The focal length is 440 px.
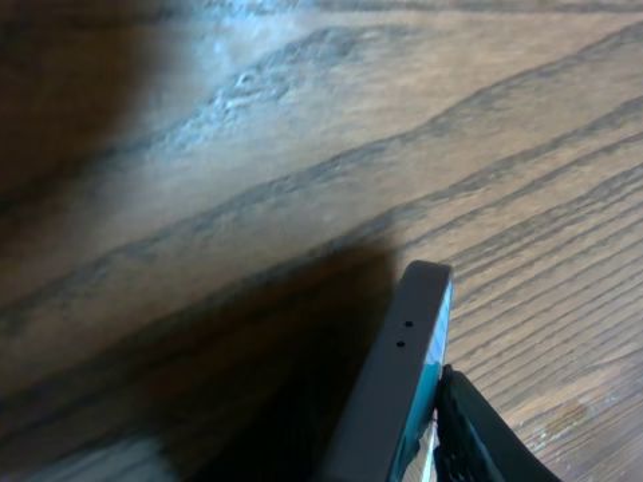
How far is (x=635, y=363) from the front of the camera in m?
0.176

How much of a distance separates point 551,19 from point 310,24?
0.053m

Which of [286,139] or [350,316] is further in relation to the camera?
[350,316]

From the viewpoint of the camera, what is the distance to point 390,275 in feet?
0.311

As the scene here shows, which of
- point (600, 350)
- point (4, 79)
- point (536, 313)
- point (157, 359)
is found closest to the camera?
point (4, 79)

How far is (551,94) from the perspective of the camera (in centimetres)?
9.3

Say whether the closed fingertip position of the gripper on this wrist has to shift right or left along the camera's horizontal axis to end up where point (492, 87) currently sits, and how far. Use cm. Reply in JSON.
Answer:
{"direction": "right", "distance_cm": 2.6}

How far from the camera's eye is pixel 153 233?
0.070 m

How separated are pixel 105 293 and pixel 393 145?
0.180ft

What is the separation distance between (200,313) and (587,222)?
10.7 cm

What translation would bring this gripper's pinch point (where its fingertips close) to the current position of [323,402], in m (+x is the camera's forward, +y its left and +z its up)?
(0.007, 0.008, -0.004)

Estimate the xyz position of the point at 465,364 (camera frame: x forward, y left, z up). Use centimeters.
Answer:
(12.1, -4.1, -3.6)

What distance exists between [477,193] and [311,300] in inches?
1.74

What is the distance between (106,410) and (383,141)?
6.9 centimetres

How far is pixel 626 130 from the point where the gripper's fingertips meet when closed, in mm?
98

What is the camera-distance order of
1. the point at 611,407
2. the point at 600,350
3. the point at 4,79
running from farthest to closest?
the point at 611,407 > the point at 600,350 > the point at 4,79

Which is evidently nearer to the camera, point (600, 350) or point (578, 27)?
point (578, 27)

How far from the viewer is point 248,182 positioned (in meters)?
0.073

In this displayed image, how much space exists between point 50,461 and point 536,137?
0.380 ft

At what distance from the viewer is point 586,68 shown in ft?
0.308

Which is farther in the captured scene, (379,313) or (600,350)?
(600,350)

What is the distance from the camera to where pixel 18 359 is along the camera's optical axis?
70mm

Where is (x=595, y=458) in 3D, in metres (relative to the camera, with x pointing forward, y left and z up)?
(0.203, -0.137, -0.109)

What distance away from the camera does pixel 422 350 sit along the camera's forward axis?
0.073 meters

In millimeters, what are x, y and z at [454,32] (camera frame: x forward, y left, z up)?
(77, -24, 38)

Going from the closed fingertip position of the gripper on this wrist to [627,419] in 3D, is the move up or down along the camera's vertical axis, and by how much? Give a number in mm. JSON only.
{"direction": "down", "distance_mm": 55}

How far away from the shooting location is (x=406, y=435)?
0.216ft
